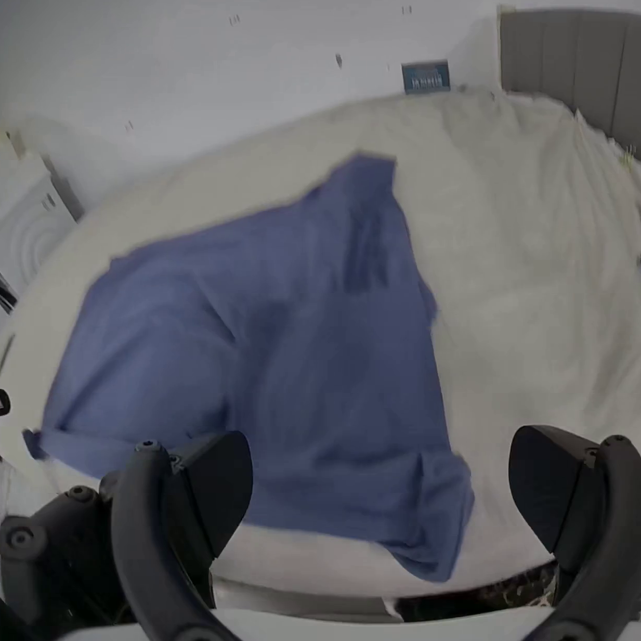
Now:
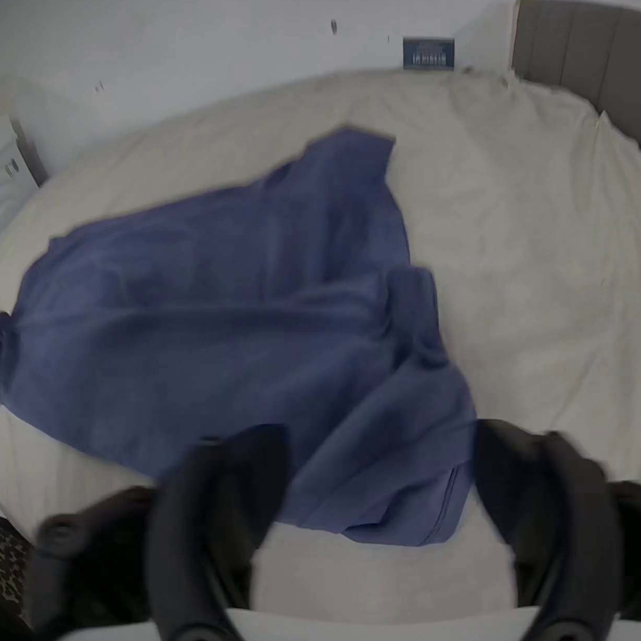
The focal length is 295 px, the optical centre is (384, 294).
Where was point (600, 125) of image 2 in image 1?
[574, 123]
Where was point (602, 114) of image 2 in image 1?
[576, 113]
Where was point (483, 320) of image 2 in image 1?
[463, 277]
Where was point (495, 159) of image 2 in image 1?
[476, 166]
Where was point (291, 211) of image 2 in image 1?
[324, 219]
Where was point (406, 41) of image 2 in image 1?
[404, 67]
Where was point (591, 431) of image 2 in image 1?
[550, 346]
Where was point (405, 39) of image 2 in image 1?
[404, 66]
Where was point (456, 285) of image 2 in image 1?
[443, 257]
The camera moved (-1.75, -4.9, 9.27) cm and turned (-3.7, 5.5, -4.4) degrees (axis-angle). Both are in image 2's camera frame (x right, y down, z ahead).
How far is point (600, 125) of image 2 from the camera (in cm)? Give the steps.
In image 1: (574, 123)
Lens distortion: too large to triangulate
Estimated depth ≈ 39.3 cm
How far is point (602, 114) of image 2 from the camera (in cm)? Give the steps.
In image 1: (576, 113)
Lens distortion: too large to triangulate
Estimated depth ≈ 40.8 cm
